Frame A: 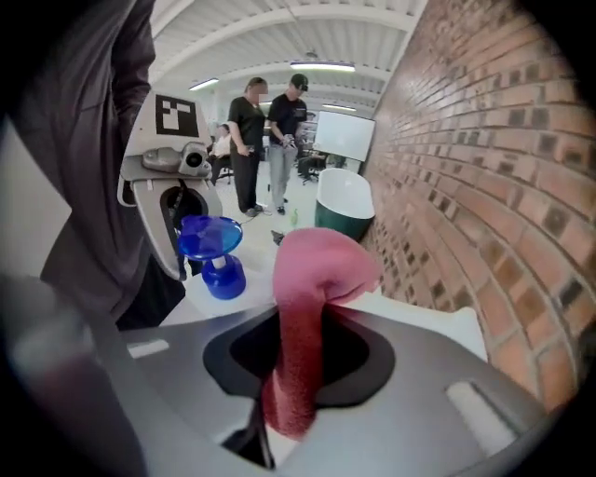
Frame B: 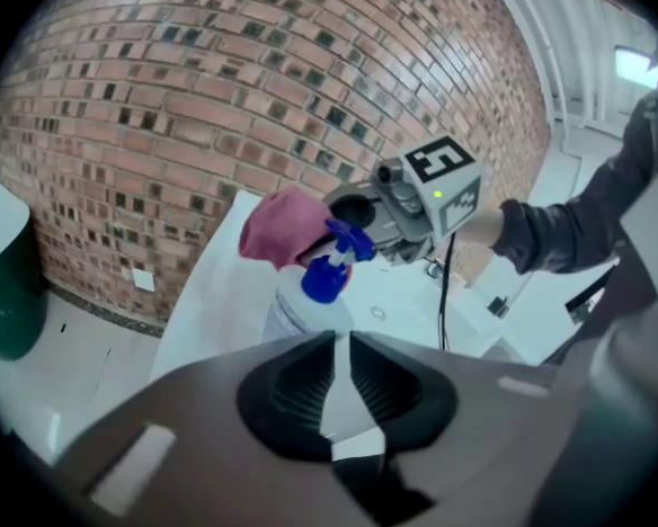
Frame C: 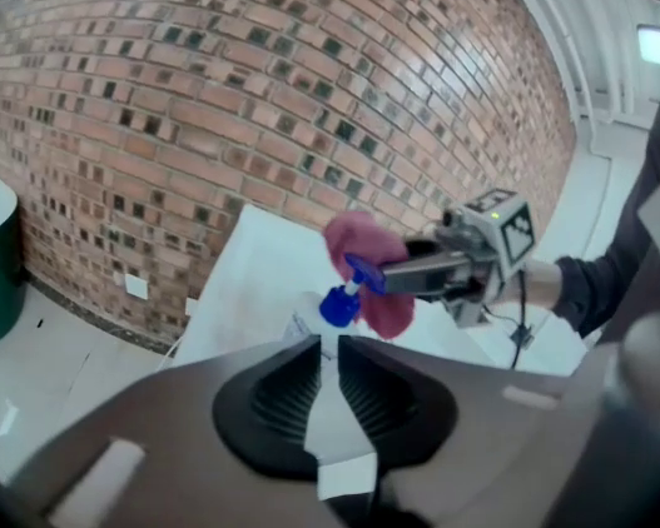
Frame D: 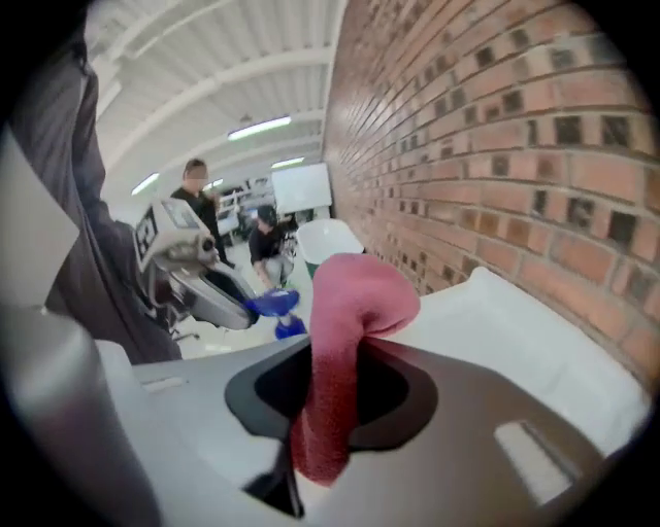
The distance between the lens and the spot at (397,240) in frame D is 75.6 cm.
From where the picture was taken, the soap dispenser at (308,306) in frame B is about 12.4 cm away.
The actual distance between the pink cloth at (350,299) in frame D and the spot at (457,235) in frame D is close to 44.8 cm.
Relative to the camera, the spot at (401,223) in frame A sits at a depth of 65.2 cm.
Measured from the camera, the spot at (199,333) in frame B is 14.8 cm away.
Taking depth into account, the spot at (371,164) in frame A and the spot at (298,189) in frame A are 149.2 cm apart.
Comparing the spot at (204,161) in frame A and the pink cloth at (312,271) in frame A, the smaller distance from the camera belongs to the pink cloth at (312,271) in frame A.
